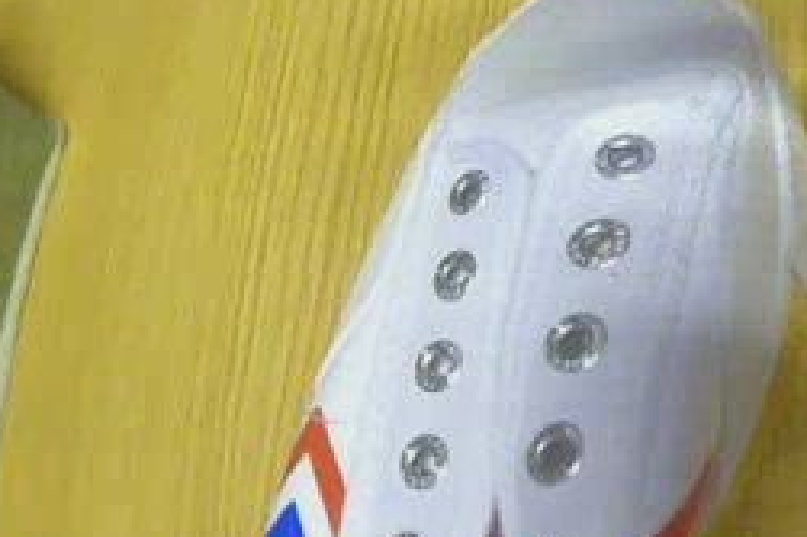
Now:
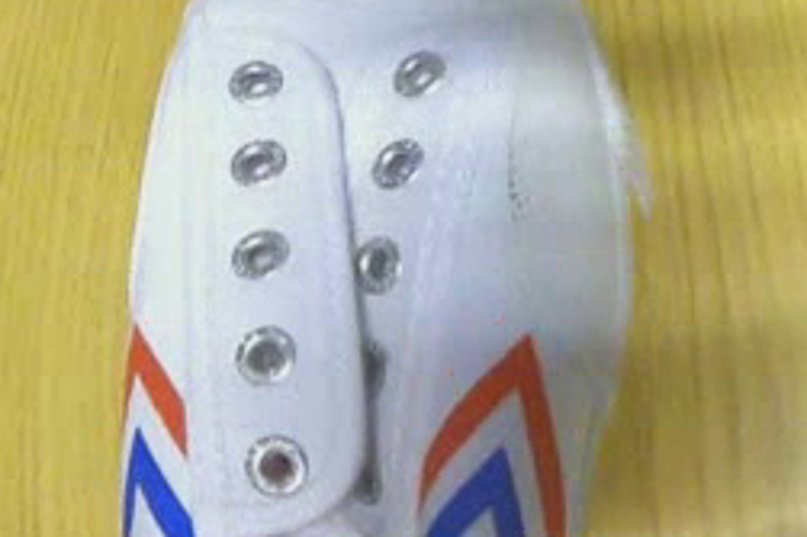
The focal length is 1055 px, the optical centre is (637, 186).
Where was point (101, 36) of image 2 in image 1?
out of view
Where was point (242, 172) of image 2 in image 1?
out of view
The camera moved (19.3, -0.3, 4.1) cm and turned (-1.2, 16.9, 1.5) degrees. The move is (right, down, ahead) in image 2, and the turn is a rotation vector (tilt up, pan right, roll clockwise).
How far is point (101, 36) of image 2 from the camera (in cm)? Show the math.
Same point in image 1: out of view, so can't triangulate
Depth by eye ≈ 23.0 cm
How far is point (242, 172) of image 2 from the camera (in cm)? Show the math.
Same point in image 1: out of view, so can't triangulate
Depth by eye ≈ 17.3 cm
